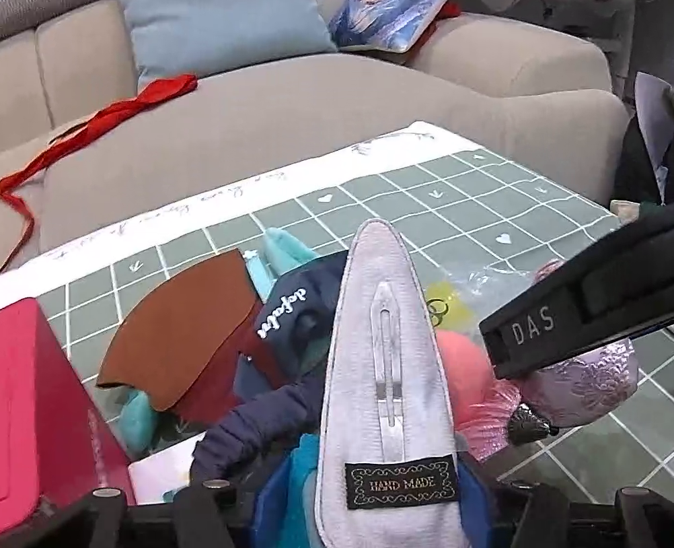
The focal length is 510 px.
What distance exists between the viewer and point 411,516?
4.42 inches

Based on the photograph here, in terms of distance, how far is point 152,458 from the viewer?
23.4cm

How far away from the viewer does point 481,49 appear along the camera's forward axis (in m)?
0.855

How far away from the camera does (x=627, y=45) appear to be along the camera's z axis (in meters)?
1.639

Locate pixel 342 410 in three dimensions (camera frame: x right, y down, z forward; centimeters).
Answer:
(0.1, 3.8, 13.6)

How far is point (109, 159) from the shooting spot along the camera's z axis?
2.116ft

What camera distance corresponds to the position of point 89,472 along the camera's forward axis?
16.4 cm

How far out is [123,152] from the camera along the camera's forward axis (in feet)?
2.147

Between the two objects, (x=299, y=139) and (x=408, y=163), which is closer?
(x=408, y=163)

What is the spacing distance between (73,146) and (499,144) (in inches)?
25.76

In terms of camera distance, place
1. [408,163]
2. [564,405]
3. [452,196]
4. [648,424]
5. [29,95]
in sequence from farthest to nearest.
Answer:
[29,95], [408,163], [452,196], [648,424], [564,405]

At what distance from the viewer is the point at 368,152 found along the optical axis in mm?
563

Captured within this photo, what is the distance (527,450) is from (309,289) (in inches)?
5.72

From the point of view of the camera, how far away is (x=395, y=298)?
0.159 metres

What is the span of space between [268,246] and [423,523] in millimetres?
294

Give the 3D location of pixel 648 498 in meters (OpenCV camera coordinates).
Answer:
(0.059, 0.041, 0.074)

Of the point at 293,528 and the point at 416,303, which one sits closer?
the point at 293,528

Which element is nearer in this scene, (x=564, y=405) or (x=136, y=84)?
(x=564, y=405)

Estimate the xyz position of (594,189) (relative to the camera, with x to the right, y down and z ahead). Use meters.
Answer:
(0.465, -0.168, 0.828)

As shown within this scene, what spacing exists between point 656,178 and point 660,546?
2.885ft

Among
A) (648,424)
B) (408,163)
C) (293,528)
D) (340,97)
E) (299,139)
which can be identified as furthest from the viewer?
(340,97)

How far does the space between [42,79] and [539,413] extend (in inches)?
46.67

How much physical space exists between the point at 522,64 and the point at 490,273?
609 mm
